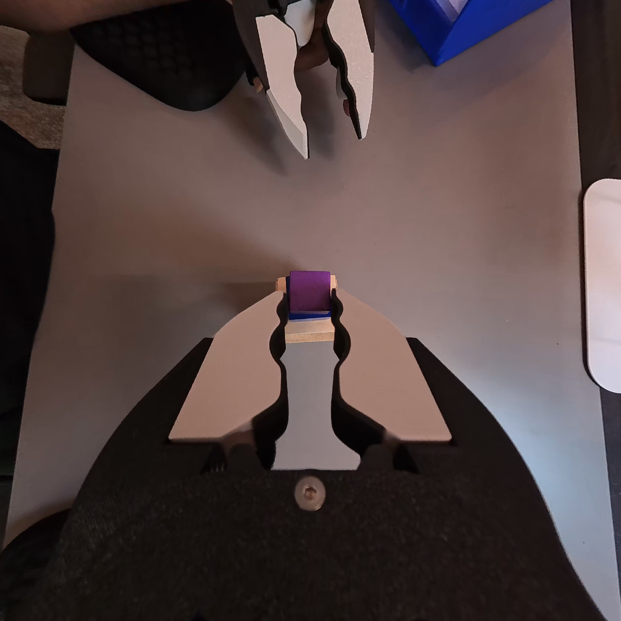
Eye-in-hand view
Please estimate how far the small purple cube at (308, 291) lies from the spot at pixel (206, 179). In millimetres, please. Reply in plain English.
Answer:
Somewhere around 211 millimeters.
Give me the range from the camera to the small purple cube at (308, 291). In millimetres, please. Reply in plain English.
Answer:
Maybe 141 millimeters.
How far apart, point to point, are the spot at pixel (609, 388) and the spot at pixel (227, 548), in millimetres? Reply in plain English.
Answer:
Around 384 millimeters.
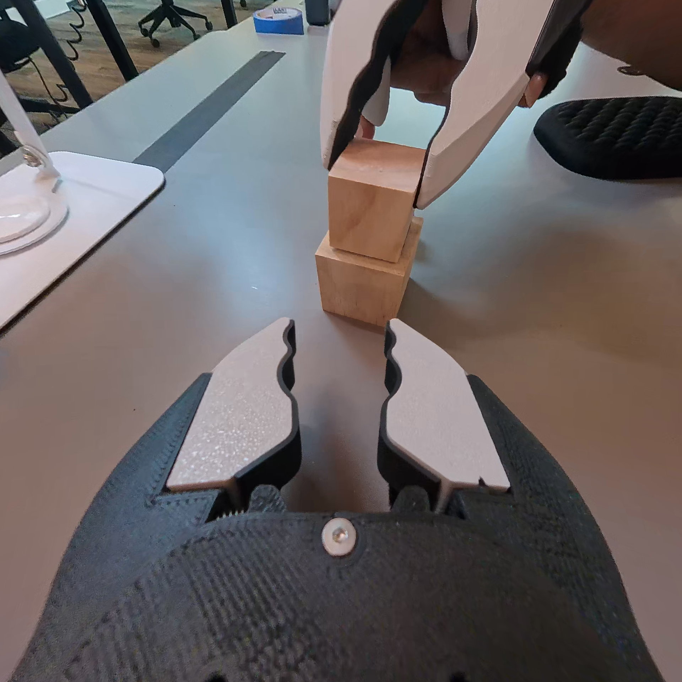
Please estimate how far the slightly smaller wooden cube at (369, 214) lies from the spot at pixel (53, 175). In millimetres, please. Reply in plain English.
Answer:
Somewhere around 343 millimeters.
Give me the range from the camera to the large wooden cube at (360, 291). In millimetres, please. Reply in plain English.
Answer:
Maybe 171 millimeters.
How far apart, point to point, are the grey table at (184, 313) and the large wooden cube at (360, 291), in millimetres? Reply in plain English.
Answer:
Around 126 millimeters.
